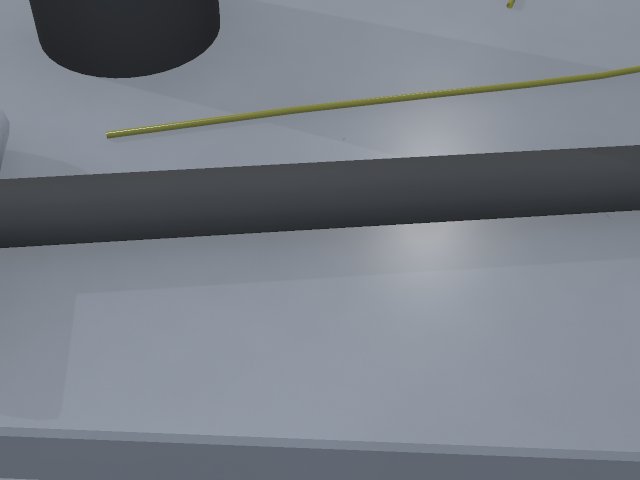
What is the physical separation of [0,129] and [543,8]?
27.1 centimetres

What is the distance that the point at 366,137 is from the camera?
0.373m

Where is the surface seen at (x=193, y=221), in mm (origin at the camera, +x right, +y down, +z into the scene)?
(-45, -7, 314)

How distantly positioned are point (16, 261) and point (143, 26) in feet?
0.410

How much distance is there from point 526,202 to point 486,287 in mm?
36

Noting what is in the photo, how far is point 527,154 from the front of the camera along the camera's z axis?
0.327 meters

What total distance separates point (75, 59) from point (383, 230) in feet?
0.555

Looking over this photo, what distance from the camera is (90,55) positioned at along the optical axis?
0.394 metres

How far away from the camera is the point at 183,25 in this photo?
15.63 inches

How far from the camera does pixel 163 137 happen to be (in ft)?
1.220

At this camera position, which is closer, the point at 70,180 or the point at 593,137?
the point at 70,180

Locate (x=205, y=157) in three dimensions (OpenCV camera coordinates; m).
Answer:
(-0.047, -0.034, 0.363)

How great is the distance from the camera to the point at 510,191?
32.1cm

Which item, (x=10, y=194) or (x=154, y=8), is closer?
(x=10, y=194)

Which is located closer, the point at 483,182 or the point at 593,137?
the point at 483,182

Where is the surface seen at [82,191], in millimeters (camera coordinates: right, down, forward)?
(-84, -17, 310)

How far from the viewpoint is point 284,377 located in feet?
0.936

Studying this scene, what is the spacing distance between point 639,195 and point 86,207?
202 mm

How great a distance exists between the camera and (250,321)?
30.2 cm

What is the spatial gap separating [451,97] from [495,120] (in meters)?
0.024

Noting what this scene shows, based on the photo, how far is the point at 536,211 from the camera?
0.328 meters
